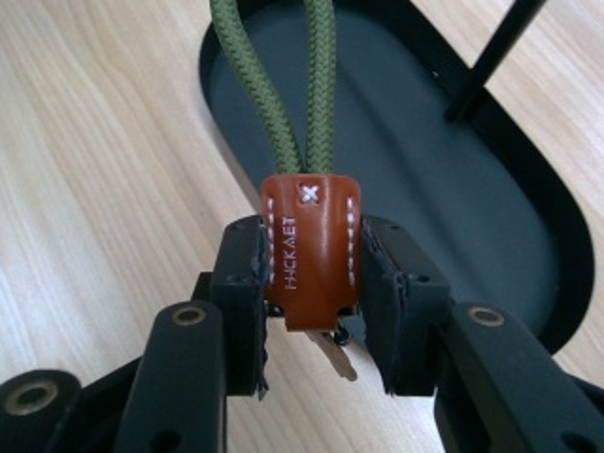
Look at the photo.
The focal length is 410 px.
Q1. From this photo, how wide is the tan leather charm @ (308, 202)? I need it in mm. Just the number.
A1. 19

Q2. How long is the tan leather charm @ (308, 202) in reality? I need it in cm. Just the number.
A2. 3.2

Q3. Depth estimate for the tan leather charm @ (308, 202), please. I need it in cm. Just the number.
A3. 8.3

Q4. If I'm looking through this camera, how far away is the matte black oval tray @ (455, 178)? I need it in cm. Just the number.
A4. 26.9

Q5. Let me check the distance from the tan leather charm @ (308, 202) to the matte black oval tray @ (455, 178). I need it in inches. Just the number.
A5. 8.6

